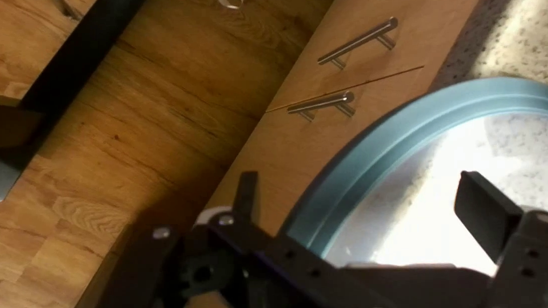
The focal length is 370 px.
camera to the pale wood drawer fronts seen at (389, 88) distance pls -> 13.1 inches
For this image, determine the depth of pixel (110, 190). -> 38.4 inches
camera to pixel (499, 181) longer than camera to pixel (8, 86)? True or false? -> false
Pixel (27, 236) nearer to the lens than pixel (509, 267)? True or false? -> false
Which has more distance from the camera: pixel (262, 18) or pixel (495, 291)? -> pixel (262, 18)
